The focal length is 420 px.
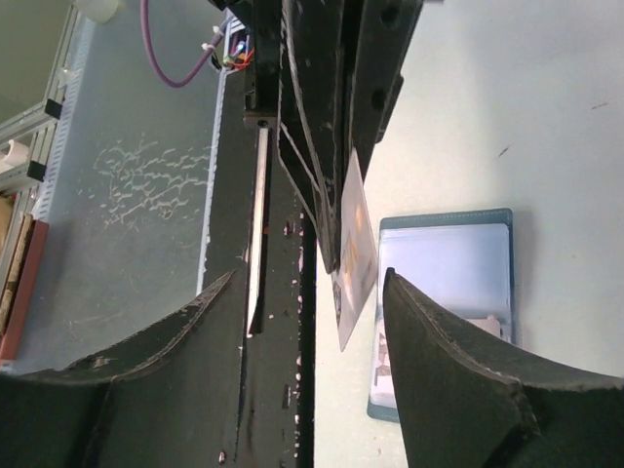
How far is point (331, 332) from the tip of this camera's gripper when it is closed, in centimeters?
21.7

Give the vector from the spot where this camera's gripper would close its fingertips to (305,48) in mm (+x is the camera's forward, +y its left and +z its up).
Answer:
(12, 2, 89)

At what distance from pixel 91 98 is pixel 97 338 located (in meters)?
0.417

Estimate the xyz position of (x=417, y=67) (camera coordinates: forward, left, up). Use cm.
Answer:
(39.4, -10.0, 15.7)

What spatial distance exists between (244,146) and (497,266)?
301 millimetres

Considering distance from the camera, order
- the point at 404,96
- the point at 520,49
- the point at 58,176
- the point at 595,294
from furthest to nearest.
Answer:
the point at 58,176 → the point at 404,96 → the point at 520,49 → the point at 595,294

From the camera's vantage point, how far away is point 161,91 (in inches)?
23.48

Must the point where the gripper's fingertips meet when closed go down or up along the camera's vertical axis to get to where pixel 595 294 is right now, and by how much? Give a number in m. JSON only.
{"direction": "down", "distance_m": 0.023}

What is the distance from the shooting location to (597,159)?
0.293 metres

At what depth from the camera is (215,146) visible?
0.498 meters

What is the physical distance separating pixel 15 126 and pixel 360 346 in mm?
787

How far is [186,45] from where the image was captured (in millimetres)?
604

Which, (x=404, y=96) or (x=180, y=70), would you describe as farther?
(x=180, y=70)

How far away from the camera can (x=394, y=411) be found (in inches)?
11.88

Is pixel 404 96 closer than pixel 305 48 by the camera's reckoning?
No

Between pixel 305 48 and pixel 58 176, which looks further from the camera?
pixel 58 176

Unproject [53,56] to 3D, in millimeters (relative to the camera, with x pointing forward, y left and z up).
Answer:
(879, 543, 373)

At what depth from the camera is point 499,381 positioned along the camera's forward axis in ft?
0.198

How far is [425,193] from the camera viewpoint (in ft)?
1.152

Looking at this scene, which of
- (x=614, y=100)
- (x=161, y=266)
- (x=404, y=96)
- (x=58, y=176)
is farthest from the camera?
(x=58, y=176)

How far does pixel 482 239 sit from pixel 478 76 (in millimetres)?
151

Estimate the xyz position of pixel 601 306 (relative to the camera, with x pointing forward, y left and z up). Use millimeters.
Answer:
(266, -186, -47)

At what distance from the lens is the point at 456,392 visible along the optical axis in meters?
0.074

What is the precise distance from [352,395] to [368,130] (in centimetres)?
22.8

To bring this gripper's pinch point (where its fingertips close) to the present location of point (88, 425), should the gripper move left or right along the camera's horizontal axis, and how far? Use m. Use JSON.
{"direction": "left", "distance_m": 0.027}

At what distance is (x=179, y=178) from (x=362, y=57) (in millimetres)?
392

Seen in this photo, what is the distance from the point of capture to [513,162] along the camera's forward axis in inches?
12.69
